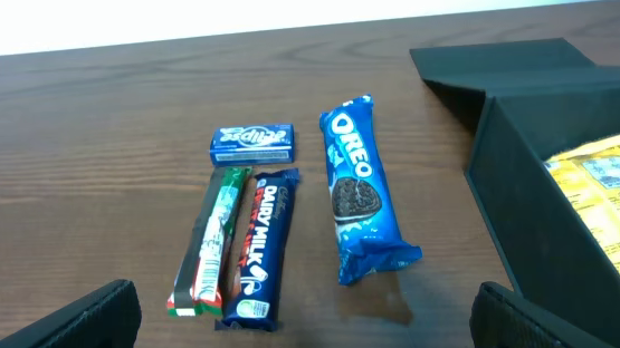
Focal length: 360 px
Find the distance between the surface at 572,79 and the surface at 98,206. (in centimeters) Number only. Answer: 40.5
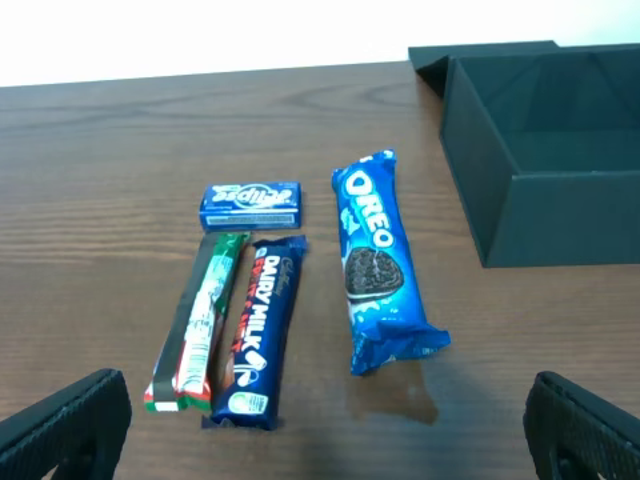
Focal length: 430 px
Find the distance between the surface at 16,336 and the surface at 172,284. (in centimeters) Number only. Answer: 10.4
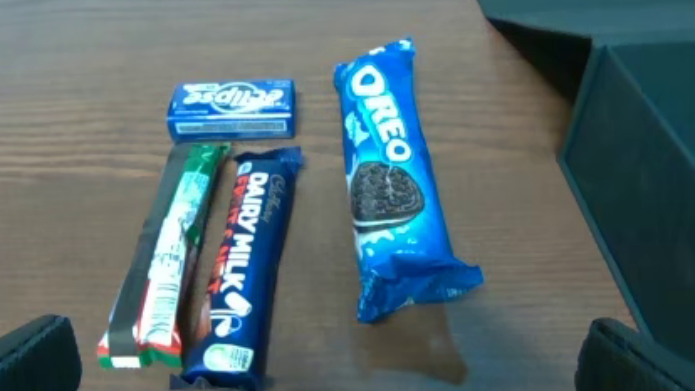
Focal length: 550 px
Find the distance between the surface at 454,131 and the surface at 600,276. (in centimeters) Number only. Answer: 12.0
